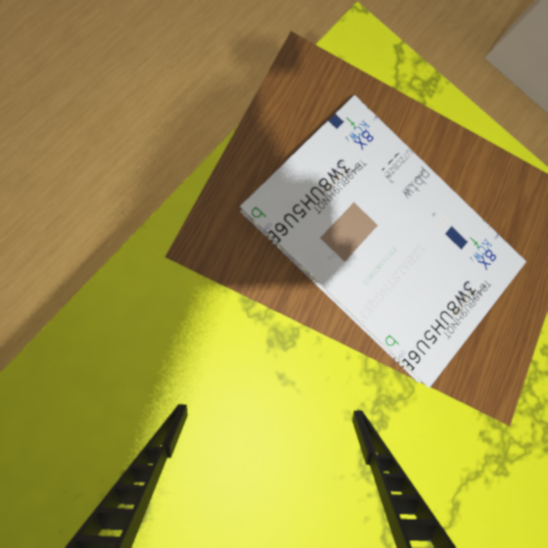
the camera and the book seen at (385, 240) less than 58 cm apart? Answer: yes
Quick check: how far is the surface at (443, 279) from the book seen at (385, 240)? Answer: 6.7 cm
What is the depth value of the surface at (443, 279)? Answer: 25.4 cm
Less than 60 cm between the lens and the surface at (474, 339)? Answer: yes
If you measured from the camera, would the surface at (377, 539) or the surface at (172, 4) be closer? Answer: the surface at (377, 539)
